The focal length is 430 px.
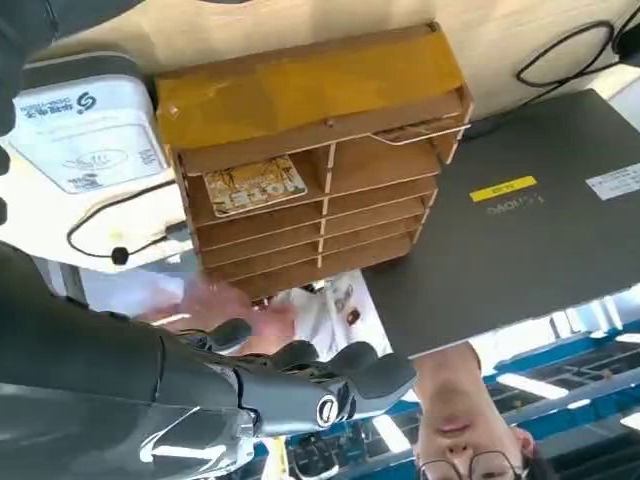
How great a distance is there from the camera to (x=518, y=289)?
42.6cm

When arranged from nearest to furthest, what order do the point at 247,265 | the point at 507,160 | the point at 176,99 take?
1. the point at 176,99
2. the point at 247,265
3. the point at 507,160

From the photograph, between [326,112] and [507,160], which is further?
[507,160]

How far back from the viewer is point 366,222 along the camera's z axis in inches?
13.91

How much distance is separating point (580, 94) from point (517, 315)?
12.79 inches

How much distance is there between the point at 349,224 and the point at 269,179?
0.097 metres

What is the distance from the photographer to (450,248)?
17.85 inches

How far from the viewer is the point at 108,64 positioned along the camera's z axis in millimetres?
224

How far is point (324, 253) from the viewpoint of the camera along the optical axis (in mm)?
374

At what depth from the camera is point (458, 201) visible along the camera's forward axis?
19.04 inches

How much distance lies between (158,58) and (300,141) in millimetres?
93

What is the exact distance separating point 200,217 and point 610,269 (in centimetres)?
39.3

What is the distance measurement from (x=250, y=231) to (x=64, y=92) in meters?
0.142

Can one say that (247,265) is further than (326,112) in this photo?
Yes

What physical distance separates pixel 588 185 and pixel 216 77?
1.395 feet

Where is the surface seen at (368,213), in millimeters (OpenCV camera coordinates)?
(38, -21, 350)

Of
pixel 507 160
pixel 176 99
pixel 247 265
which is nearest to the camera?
pixel 176 99

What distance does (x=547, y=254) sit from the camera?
1.454 ft

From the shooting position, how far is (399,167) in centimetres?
31.0

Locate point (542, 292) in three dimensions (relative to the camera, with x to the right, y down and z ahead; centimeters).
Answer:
(21.3, 5.1, 42.2)

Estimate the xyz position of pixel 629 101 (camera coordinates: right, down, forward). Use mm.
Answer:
(439, -197, 632)

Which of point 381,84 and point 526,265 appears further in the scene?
point 526,265

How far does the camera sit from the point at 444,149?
1.026 feet
